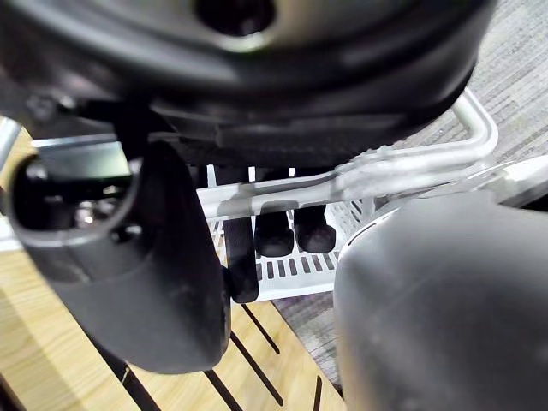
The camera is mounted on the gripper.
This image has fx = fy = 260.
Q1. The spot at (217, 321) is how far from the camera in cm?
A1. 8 cm

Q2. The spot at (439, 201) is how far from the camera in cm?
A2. 8 cm

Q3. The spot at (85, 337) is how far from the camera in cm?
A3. 24 cm

